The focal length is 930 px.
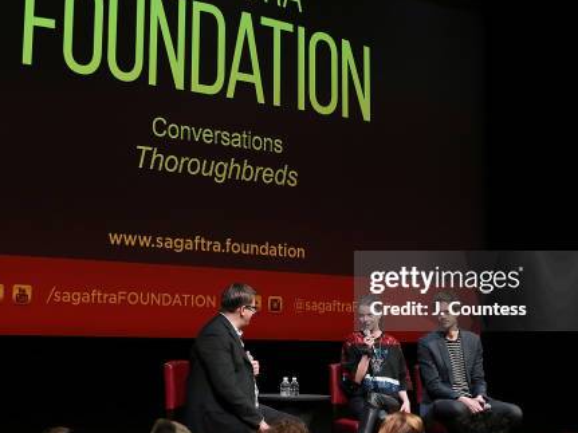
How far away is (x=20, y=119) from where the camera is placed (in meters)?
5.05

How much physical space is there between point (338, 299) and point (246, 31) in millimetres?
1848

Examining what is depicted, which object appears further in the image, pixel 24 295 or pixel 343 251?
pixel 343 251

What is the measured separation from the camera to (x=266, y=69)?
598 centimetres

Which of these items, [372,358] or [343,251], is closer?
[372,358]

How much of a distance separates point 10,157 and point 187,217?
112cm

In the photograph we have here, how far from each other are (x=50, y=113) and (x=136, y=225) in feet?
2.64

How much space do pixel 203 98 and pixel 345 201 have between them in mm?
1251

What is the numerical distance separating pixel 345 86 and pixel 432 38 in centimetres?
95

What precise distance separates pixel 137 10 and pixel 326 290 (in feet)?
7.06

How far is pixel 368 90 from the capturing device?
6460 millimetres

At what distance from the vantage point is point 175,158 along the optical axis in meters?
5.58

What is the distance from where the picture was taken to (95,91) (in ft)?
17.5

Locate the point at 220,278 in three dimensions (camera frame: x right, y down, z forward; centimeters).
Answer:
(-42, 38, 566)

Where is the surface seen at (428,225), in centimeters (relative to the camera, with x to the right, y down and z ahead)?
(99, 7, 663)

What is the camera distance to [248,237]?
580 centimetres

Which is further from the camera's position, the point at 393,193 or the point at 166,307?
the point at 393,193

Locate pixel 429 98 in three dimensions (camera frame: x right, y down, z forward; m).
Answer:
(1.03, -0.86, 6.77)

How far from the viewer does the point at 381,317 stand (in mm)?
6434

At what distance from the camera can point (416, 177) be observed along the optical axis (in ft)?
21.7

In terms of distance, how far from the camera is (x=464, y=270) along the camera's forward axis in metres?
6.81
